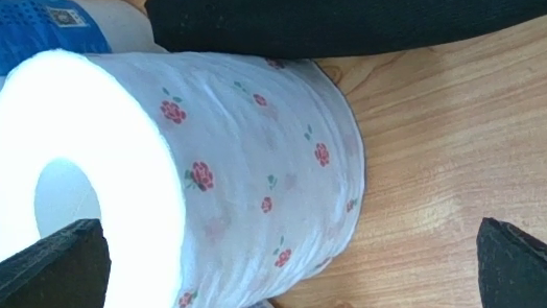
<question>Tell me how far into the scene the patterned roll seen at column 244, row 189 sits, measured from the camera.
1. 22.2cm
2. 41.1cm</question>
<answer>1</answer>
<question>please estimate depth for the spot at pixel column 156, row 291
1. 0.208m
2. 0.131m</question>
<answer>1</answer>
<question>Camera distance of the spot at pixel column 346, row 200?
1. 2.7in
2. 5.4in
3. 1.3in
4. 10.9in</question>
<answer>4</answer>
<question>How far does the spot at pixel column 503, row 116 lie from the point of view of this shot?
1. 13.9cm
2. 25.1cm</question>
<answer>2</answer>
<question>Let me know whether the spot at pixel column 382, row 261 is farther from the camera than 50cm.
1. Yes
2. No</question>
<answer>2</answer>
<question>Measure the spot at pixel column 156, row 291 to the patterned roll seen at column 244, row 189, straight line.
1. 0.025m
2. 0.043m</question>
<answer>2</answer>
